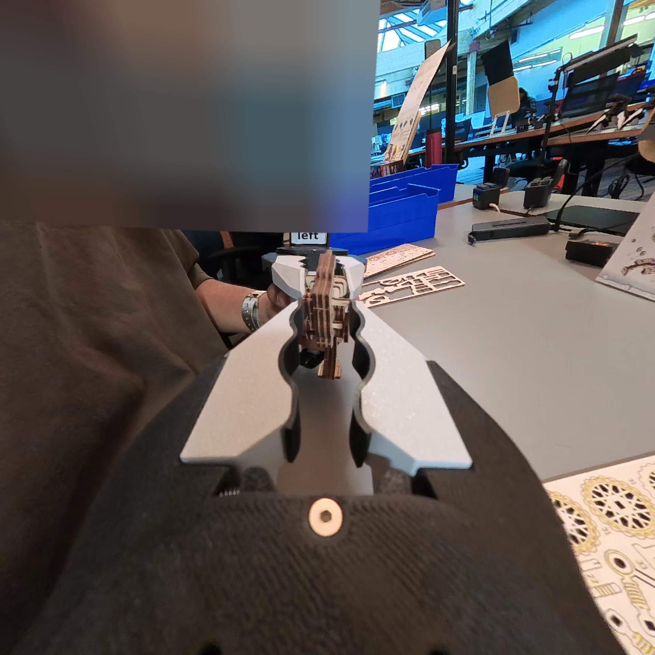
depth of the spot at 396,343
The spot at 396,343 sits about 102 mm away.
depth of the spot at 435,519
The spot at 435,519 sits about 50 mm away.
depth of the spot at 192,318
The spot at 192,318 sits about 307 mm away.
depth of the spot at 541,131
The spot at 541,131 sits about 1887 mm away.
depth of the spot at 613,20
The spot at 613,20 sits about 4645 mm away.
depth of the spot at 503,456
The spot at 503,456 sits about 64 mm away.
